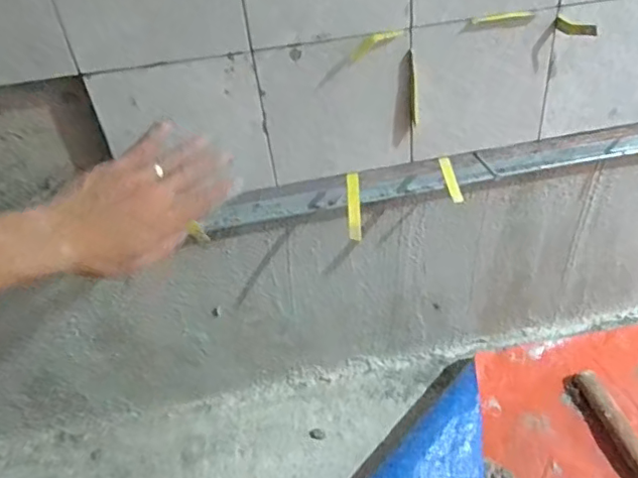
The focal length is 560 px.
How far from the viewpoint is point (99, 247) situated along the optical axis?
437 millimetres

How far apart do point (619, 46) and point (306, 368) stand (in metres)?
0.608

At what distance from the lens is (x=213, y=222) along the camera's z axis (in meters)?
0.644

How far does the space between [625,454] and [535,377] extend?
0.498 feet

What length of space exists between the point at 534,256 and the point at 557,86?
0.923 ft

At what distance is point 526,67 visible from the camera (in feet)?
1.847

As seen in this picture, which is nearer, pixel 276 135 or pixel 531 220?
pixel 276 135

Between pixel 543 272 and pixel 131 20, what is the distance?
0.635 meters

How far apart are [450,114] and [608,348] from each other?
0.516 meters

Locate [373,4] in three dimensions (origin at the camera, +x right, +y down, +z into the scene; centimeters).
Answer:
(4.9, -21.2, 49.5)

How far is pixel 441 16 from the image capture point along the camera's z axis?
0.511m

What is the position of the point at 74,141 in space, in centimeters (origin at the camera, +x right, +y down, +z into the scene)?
(-23.5, -9.4, 55.2)

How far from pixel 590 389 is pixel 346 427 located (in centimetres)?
35.3

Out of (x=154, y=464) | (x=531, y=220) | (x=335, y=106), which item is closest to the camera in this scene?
(x=335, y=106)

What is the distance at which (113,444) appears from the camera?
845 mm

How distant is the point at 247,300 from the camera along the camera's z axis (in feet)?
2.455

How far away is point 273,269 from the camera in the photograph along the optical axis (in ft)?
2.368

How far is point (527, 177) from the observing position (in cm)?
68.0

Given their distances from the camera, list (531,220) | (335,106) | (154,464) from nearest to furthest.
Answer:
(335,106), (531,220), (154,464)

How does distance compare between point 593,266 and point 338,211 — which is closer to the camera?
point 338,211

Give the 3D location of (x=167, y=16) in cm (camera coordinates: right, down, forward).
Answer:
(-13.0, -19.1, 48.2)

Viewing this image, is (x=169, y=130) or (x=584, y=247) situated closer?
(x=169, y=130)

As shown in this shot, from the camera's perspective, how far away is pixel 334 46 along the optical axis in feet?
1.685
